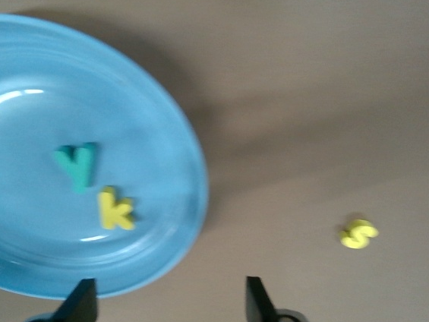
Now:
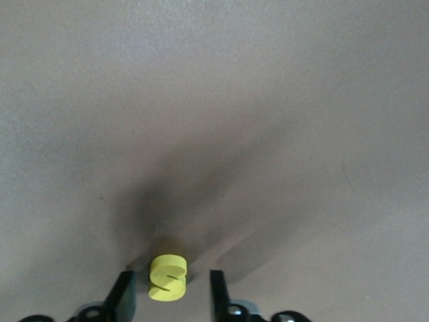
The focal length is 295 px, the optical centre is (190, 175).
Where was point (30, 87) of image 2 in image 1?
[386, 101]
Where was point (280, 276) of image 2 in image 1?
[408, 255]
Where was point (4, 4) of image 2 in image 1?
[416, 52]
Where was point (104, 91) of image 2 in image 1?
[418, 120]
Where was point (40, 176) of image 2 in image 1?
[345, 151]
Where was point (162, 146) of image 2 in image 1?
[418, 161]
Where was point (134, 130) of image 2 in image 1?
[413, 146]
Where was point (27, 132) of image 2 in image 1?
[361, 124]
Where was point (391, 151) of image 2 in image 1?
out of view
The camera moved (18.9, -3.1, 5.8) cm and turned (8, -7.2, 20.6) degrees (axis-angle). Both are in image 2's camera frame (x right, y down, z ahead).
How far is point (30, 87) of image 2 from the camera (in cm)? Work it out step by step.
In image 1: (386, 101)
Lens distortion: small
Corrected for the turn = (386, 101) rotated by (-8, 7.2, -20.6) degrees = (399, 65)
Parallax in x = 399 − 30 = 369 px
Pixels from centre = 399 − 190 = 209 px
Depth = (focal length × move right − pixels from centre × move ahead) ÷ parallax = (295 × 18.9 − 209 × 5.8) ÷ 369 = (5575.5 − 1212.2) ÷ 369 = 4363.3 ÷ 369 = 11.8 cm
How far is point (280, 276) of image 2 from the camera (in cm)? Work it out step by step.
In image 1: (408, 255)
Lens distortion: small
Corrected for the turn = (408, 255) rotated by (-8, 7.2, -20.6) degrees = (505, 209)
Parallax in x = 505 − 280 = 225 px
Pixels from centre = 505 − 190 = 315 px
Depth = (focal length × move right − pixels from centre × move ahead) ÷ parallax = (295 × 18.9 − 315 × 5.8) ÷ 225 = (5575.5 − 1827) ÷ 225 = 3748.5 ÷ 225 = 16.7 cm
